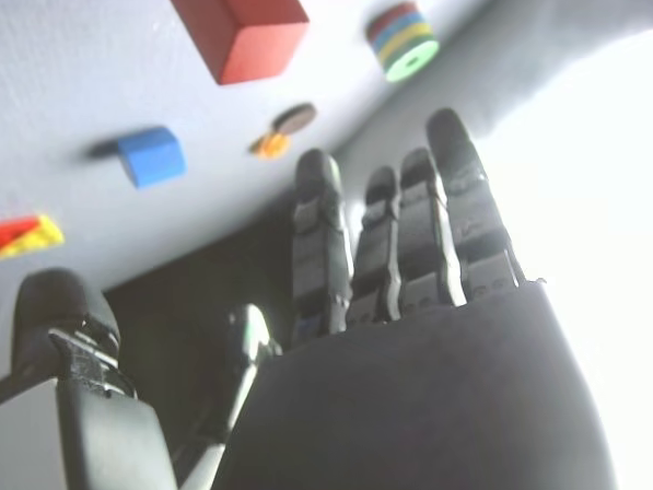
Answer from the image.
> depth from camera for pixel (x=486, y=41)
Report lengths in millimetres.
Around 345 millimetres
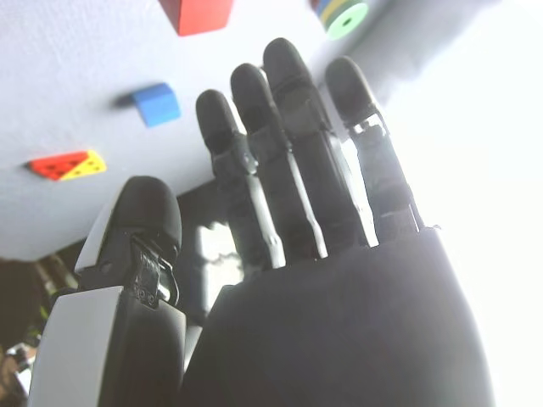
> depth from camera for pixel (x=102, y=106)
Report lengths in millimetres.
Around 242 millimetres
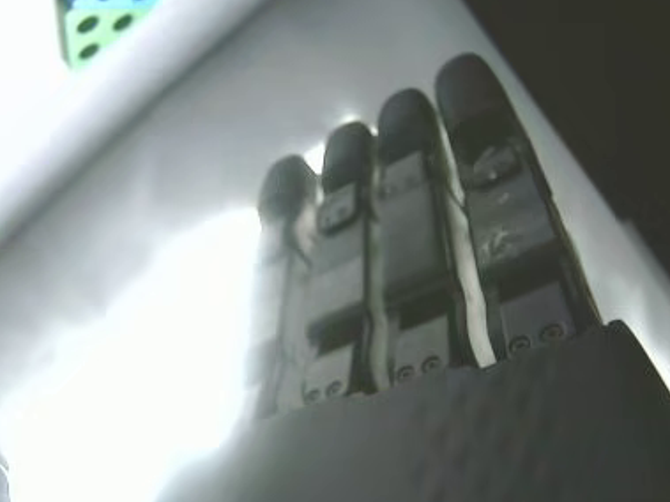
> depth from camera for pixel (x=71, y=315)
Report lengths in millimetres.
Around 434 millimetres
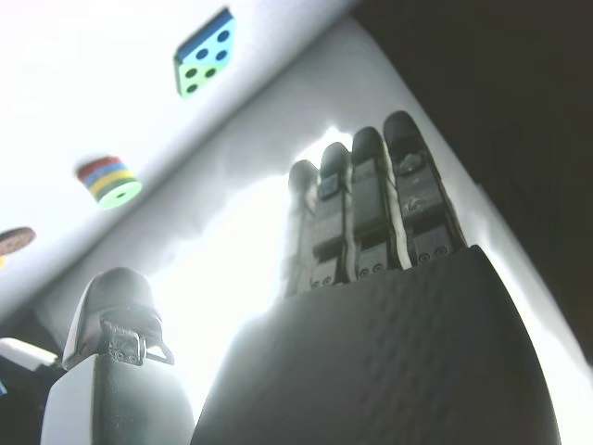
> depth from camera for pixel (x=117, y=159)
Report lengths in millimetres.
Around 303 millimetres
